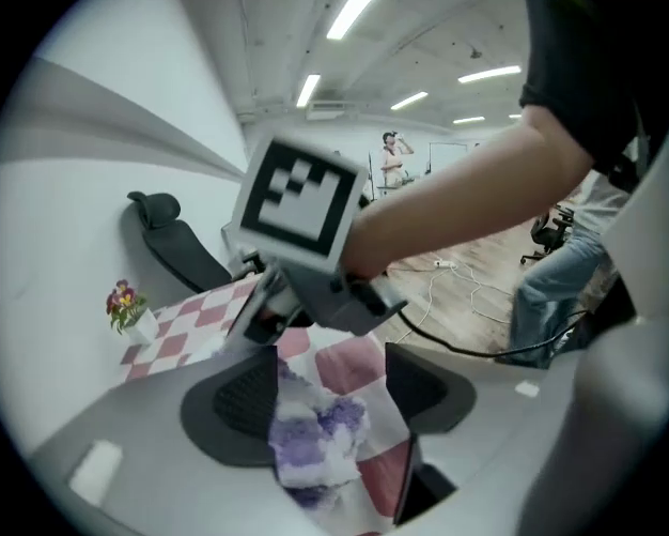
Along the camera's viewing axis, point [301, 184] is 9.6 cm out.
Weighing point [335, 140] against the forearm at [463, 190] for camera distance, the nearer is the forearm at [463, 190].
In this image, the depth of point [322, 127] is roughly 376.7 cm.
